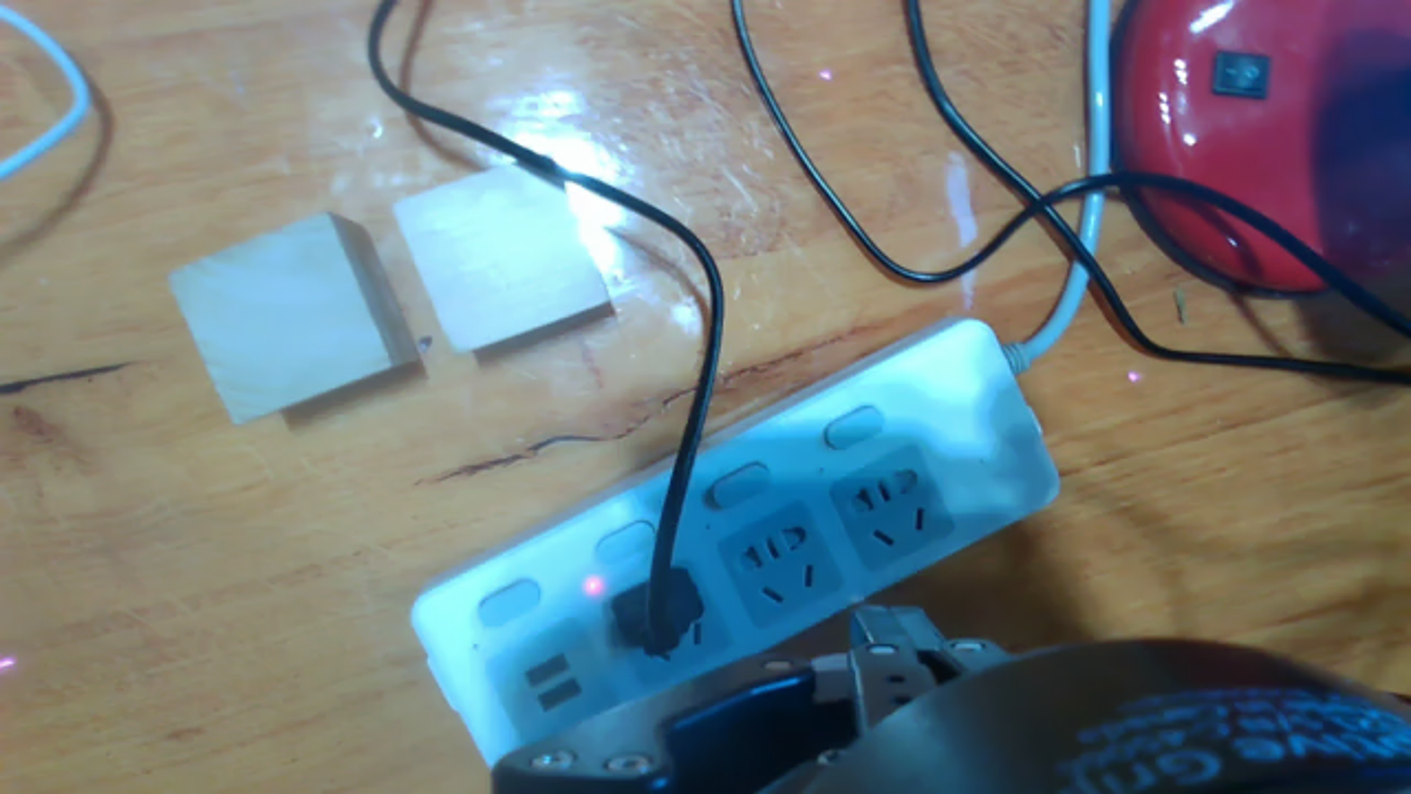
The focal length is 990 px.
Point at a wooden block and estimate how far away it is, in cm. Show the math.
Position in the image: (287, 298)
Endpoints: (200, 353), (384, 279)
Apparent size = sqrt((384 - 200)**2 + (353 - 279)**2) = 198 px
True size ~ 5.8 cm
Distance = focal length * true size / apparent size = 990 * 5.8 / 198 = 29.0 cm
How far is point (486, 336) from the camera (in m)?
0.297
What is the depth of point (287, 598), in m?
0.342
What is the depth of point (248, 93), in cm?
33.1
